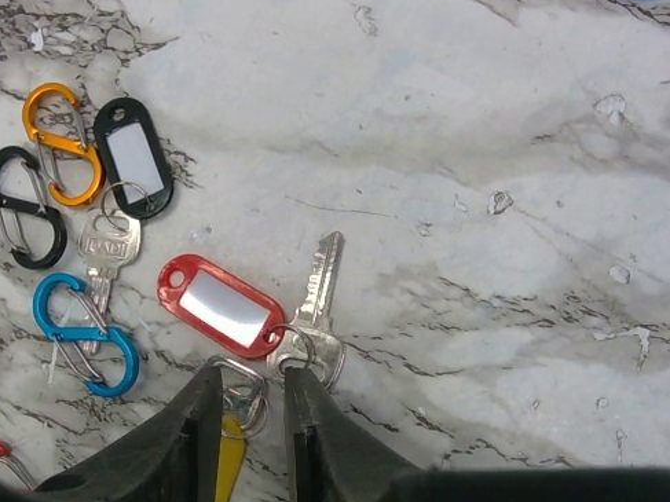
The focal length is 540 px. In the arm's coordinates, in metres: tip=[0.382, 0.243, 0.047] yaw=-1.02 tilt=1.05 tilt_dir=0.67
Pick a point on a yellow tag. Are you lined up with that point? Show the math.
Yellow tag: at (234, 460)
Spot straight below the gripper: (273, 380)
Offset right in the image ~ -0.013 m
Offset up in the image ~ -0.026 m
Image right, in the arm's axes = (cos(yaw), sin(yaw)) = (cos(-1.02), sin(-1.02)) = (0.523, -0.852)
Image up, in the arm's axes = (-sin(yaw), cos(yaw)) = (0.852, 0.523)
Move = offset right * image right + offset up * image up = -0.013 * (0.523, -0.852) + (-0.026) * (0.852, 0.523) = (-0.029, -0.003) m
Goal = tip + move = (0.382, 0.243) + (-0.029, -0.003) = (0.353, 0.240) m
Length of the move = sqrt((-0.029)**2 + (-0.003)**2) = 0.029 m
Lined up (within 0.02 m)? 0.029 >= 0.02, so no
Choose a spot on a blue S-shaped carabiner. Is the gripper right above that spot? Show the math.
Blue S-shaped carabiner: at (65, 334)
Spot straight below the gripper: (273, 380)
Offset right in the image ~ -0.072 m
Offset up in the image ~ 0.016 m
Image right, in the arm's axes = (cos(yaw), sin(yaw)) = (cos(-1.02), sin(-1.02)) = (0.523, -0.852)
Image up, in the arm's axes = (-sin(yaw), cos(yaw)) = (0.852, 0.523)
Move = offset right * image right + offset up * image up = -0.072 * (0.523, -0.852) + 0.016 * (0.852, 0.523) = (-0.024, 0.070) m
Goal = tip + move = (0.382, 0.243) + (-0.024, 0.070) = (0.358, 0.313) m
Length of the move = sqrt((-0.024)**2 + 0.070**2) = 0.074 m
Lined up (within 0.02 m)? 0.074 >= 0.02, so no
